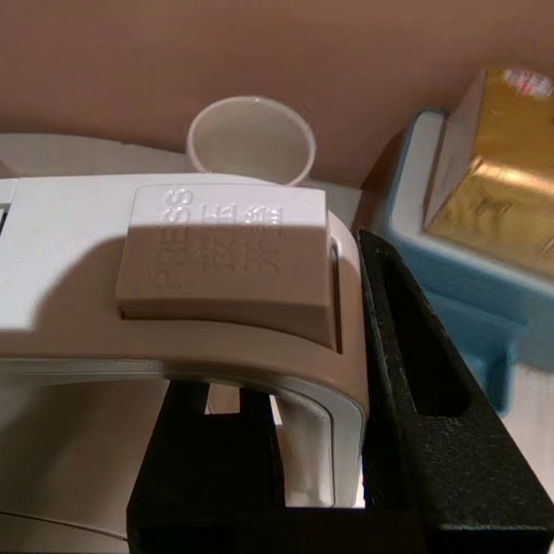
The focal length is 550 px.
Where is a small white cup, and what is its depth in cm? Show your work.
Location: (250, 135)
Edges: (190, 128), (315, 147)
Apparent span = sqrt((315 - 190)**2 + (147 - 128)**2) = 126 px
Physical span ~ 7.3 cm
Depth = focal length * physical span / apparent span = 550 * 7.3 / 126 = 31.9 cm
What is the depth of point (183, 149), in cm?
43.4
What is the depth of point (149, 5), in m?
0.326
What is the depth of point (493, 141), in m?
0.270
